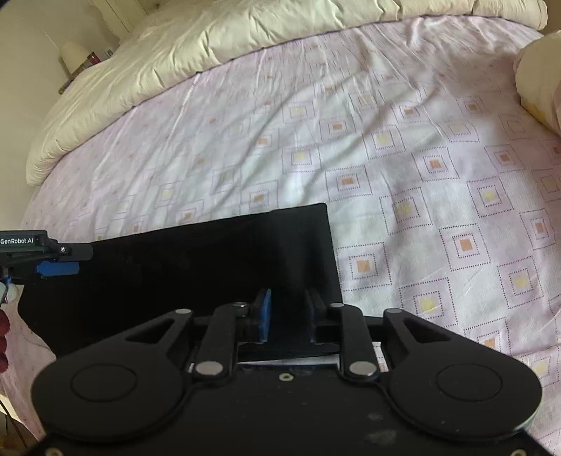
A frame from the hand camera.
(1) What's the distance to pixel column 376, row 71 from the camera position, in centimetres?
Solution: Maybe 29.7 centimetres.
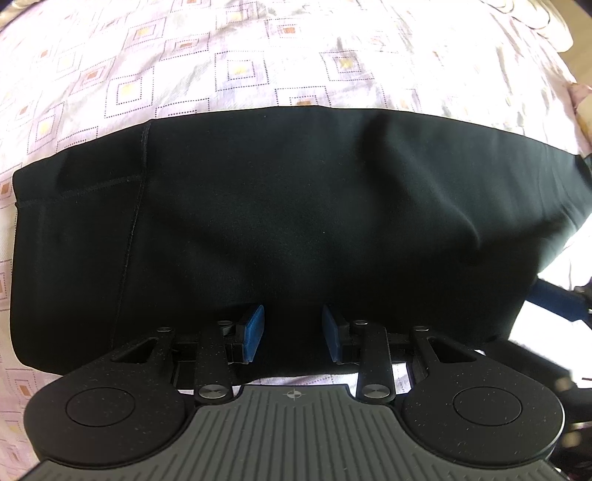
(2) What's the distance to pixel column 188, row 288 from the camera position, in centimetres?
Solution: Maybe 14.2 centimetres.
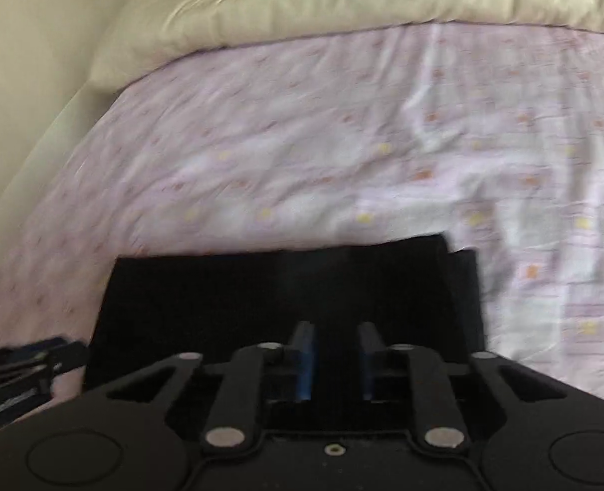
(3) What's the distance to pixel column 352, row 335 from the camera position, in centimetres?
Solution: Maybe 23.0 centimetres.
